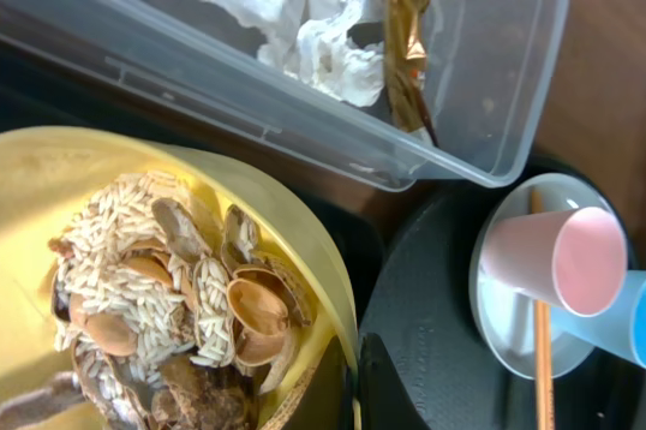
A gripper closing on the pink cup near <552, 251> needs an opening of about 66 mm.
